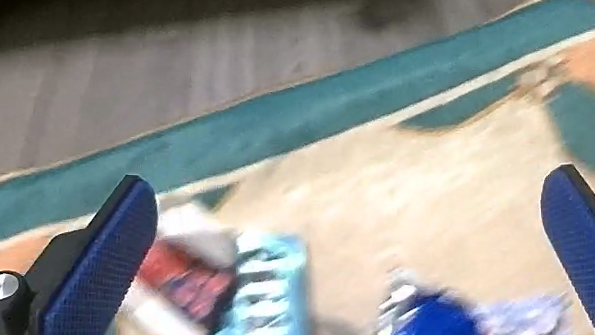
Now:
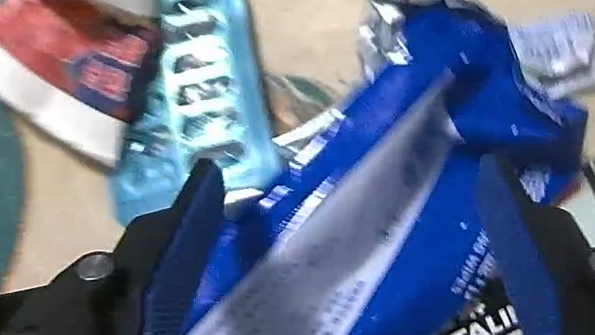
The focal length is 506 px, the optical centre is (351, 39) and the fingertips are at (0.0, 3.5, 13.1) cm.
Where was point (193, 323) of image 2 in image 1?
out of view
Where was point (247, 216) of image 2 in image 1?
out of view
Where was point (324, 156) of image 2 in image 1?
out of view
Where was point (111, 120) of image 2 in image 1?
[191, 328]
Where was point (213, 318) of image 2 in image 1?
out of view
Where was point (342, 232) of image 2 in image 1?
out of view
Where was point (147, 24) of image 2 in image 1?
[226, 269]
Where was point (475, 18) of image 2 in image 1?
[458, 312]
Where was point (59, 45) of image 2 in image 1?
[155, 268]
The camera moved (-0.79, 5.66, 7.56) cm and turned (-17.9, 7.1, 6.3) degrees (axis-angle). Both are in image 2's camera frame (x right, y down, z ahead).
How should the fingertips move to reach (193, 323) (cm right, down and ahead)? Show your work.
Same point in image 1: out of view, so can't triangulate
Estimated depth ≈ 11.6 cm
Right of the camera ≈ -4.3 cm
Down from the camera ≈ 7.7 cm
From the fingertips = (right, down, depth) − fingertips = (-4.3, 7.7, 11.6) − (0.0, 3.5, 13.1) = (-4.3, 4.2, -1.5) cm
Between the fingers? no
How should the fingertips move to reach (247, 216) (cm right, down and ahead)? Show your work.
Same point in image 1: out of view, so can't triangulate
Estimated depth ≈ 13.0 cm
Right of the camera ≈ -2.8 cm
Down from the camera ≈ 4.8 cm
From the fingertips = (right, down, depth) − fingertips = (-2.8, 4.8, 13.0) − (0.0, 3.5, 13.1) = (-2.8, 1.3, -0.1) cm
Between the fingers? maybe
